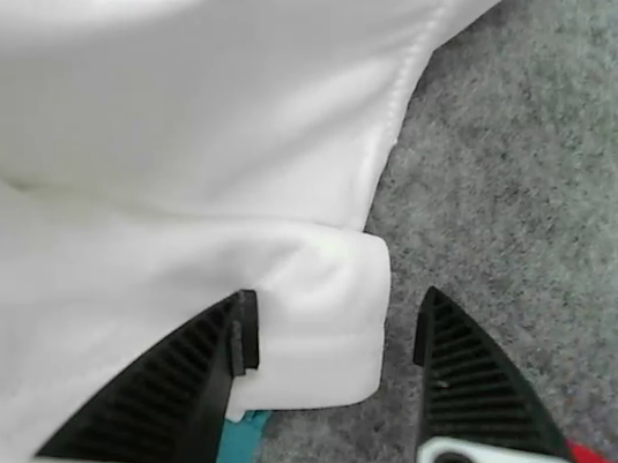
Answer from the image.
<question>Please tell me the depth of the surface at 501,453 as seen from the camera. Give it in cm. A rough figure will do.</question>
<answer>About 9 centimeters</answer>
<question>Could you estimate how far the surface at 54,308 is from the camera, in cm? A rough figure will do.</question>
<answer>About 14 centimeters</answer>
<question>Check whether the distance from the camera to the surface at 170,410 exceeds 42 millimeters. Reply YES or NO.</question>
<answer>YES</answer>
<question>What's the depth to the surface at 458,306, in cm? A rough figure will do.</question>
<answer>About 14 centimeters</answer>
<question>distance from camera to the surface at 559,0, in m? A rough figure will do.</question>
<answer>About 0.15 meters</answer>
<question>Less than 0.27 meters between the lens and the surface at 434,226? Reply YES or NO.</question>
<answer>YES</answer>
